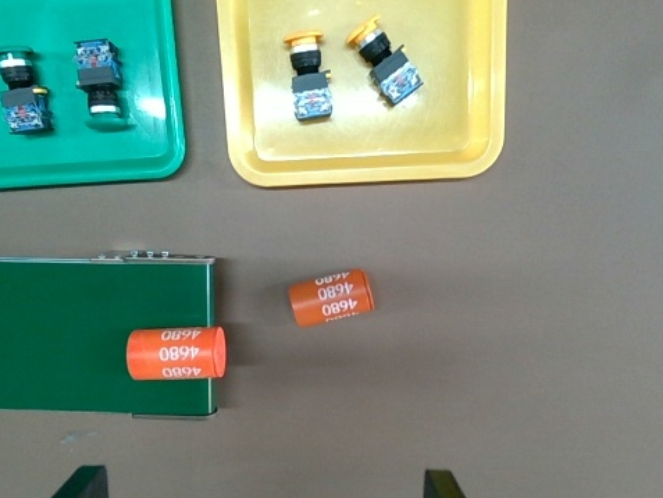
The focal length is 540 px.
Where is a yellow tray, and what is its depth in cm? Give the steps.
Pixel: (439, 0)
Edges: (223, 68), (505, 68)
Span in the image = 505 - 223 = 282 px
True span ≈ 26.7 cm
Depth = focal length · true span / span in the image = 540 · 26.7 / 282 = 51.1 cm
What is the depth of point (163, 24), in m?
0.505
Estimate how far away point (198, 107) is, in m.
0.535
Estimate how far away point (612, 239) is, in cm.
55.4
